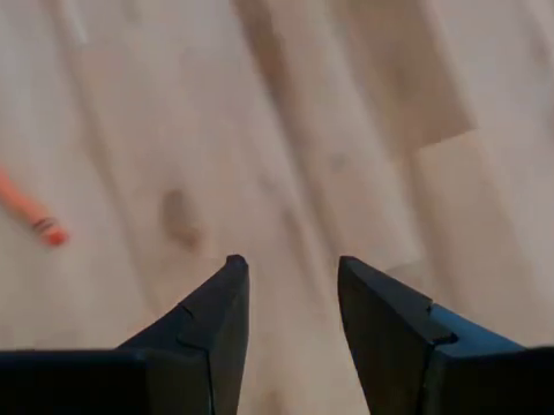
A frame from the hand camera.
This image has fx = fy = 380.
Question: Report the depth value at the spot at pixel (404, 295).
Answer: 8.0 cm

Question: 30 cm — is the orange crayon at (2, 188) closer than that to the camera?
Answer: yes

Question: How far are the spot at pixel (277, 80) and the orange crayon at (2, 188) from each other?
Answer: 15.8 cm

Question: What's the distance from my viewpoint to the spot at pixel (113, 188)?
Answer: 19.6 cm

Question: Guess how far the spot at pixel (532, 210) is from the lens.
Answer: 17.9 cm

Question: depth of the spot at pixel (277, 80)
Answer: 19.1 cm

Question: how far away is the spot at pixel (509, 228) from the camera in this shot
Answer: 17.9 cm

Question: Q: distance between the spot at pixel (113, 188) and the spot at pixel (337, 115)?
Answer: 12.3 cm

